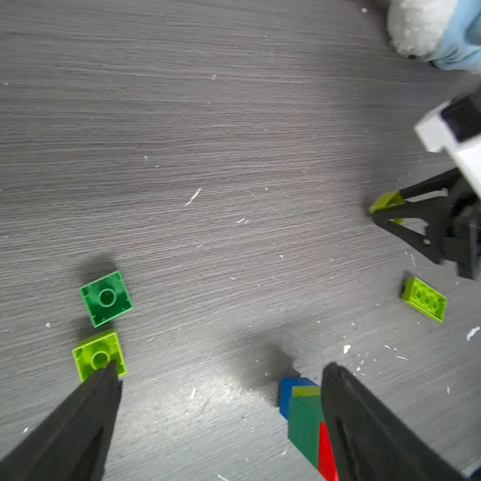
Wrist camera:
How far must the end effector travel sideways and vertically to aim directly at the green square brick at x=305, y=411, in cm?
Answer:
right: 7.2, then down: 12.9
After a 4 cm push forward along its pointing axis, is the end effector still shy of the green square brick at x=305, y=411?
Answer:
Yes
